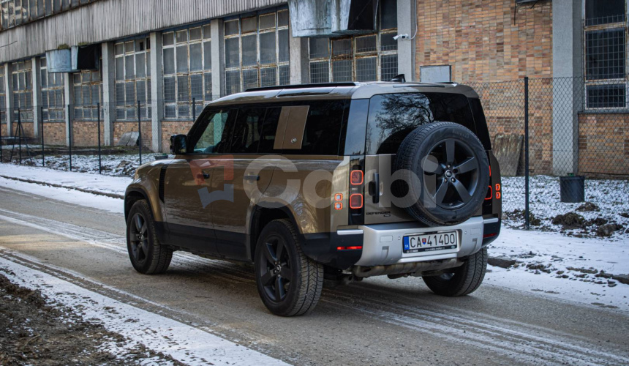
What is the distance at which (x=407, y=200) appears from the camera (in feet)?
20.3

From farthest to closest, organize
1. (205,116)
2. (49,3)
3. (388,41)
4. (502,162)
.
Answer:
1. (49,3)
2. (388,41)
3. (502,162)
4. (205,116)

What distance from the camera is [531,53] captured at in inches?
734

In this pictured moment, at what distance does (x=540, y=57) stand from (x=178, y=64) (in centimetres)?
2001

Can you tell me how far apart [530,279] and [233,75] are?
24008mm

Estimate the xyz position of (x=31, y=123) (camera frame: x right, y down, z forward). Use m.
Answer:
(-18.81, -3.96, 49.56)

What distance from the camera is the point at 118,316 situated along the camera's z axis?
6.51 m

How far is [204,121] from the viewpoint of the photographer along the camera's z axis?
8.05 meters

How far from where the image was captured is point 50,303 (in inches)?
274

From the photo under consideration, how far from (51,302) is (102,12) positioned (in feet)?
114

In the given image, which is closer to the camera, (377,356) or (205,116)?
(377,356)

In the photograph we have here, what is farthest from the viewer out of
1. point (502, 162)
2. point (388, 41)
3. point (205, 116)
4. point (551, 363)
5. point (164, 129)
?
point (164, 129)

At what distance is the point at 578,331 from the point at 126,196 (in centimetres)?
539

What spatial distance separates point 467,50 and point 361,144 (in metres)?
14.8

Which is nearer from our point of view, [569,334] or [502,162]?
[569,334]

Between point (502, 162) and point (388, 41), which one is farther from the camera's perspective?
point (388, 41)

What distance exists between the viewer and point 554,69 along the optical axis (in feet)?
59.4

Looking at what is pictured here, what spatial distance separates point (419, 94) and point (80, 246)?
6.10m

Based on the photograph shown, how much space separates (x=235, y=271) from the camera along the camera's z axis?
8898mm

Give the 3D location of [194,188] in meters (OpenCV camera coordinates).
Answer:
(-1.24, 0.06, 7.72)

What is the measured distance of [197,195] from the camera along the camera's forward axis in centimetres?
767

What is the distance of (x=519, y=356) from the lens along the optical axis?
5.39 meters

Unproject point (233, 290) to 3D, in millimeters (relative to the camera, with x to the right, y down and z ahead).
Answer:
(-844, 1119, 7797)
